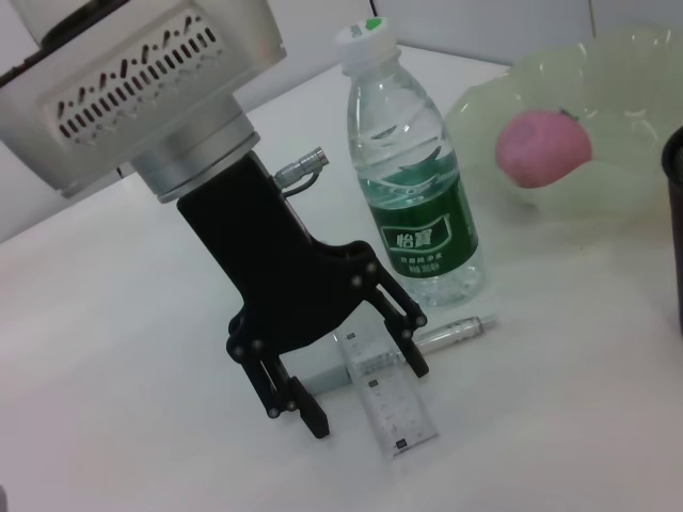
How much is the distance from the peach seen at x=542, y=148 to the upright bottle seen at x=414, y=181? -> about 5.0 inches
